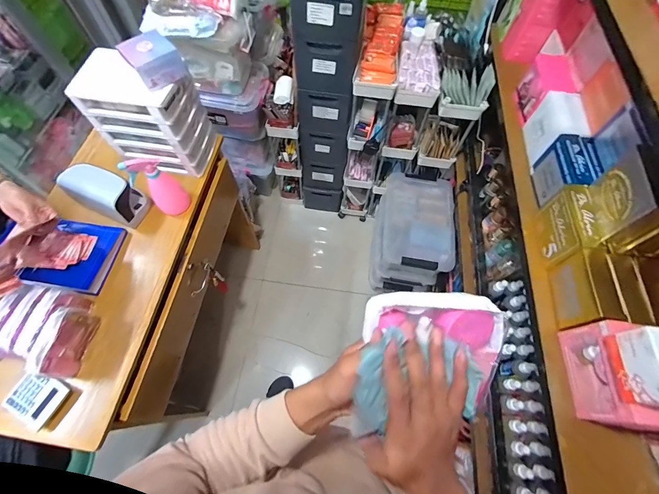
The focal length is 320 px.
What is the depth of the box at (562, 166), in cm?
70.2
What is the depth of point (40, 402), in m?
0.665
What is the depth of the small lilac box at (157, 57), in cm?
71.4
